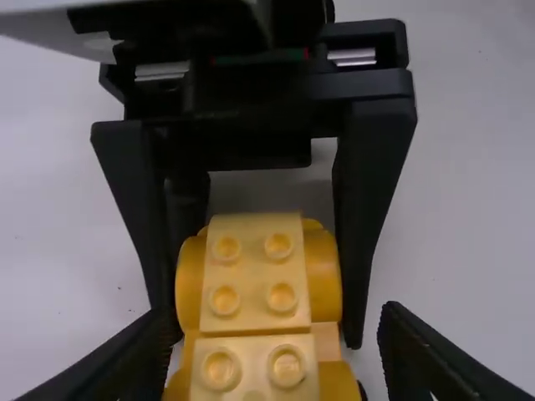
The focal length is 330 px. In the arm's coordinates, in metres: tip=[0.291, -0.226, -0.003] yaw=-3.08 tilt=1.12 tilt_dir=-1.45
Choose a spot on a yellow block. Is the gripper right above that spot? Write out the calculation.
Yellow block: pixel (259, 368)
Where the gripper would land: (276, 322)
Offset right in the picture: about -0.005 m
Offset up in the picture: about -0.013 m
Picture right, in the arm's axes = (cos(yaw), sin(yaw)) = (cos(-3.08), sin(-3.08)) = (-0.998, -0.062)
Picture up, in the arm's axes = (-sin(yaw), cos(yaw)) = (0.062, -0.998)
Move = offset right * picture right + offset up * picture up = -0.005 * (-0.998, -0.062) + (-0.013) * (0.062, -0.998) = (0.004, 0.013) m
Target = tip + move = (0.291, -0.226) + (0.004, 0.013) = (0.295, -0.213) m
Length of the move = sqrt(0.004^2 + 0.013^2) = 0.014 m
Lined up (within 0.02 m)? 0.014 < 0.02, so yes
